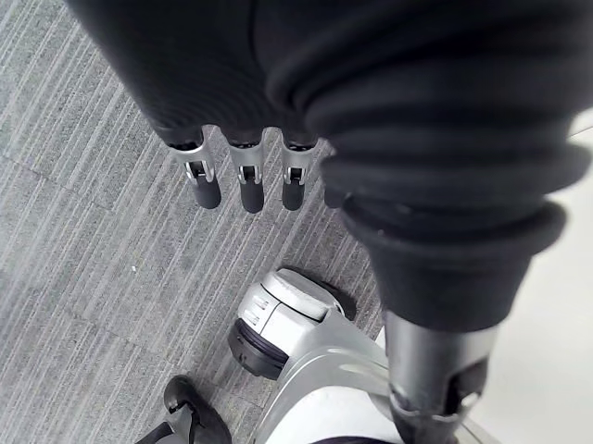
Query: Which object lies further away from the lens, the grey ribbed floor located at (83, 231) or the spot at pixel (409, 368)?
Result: The grey ribbed floor located at (83, 231).
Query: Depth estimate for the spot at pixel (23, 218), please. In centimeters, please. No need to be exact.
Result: Around 54 cm.
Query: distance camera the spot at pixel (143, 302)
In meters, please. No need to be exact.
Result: Around 0.57 m.
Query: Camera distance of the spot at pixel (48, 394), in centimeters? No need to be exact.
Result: Around 55 cm.
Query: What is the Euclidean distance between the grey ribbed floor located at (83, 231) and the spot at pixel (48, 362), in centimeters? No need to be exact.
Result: Around 27 cm.
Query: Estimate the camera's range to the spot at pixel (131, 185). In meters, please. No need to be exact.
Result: Around 0.57 m.
